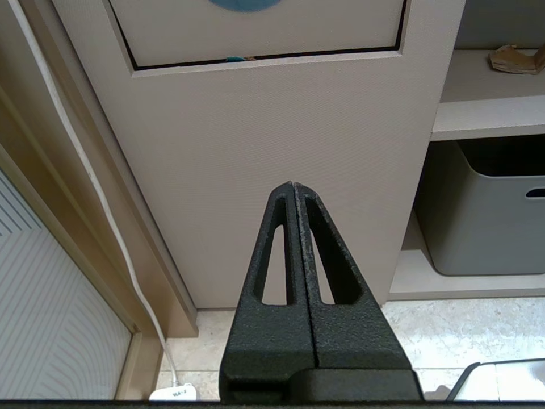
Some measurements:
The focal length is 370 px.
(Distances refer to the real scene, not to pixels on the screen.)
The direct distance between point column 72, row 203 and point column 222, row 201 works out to 219 mm.
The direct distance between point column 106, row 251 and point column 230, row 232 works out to 209 mm.
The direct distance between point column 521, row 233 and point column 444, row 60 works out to 440 mm.
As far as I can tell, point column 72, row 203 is 515 mm from the camera.
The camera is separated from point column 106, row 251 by 602 mm.
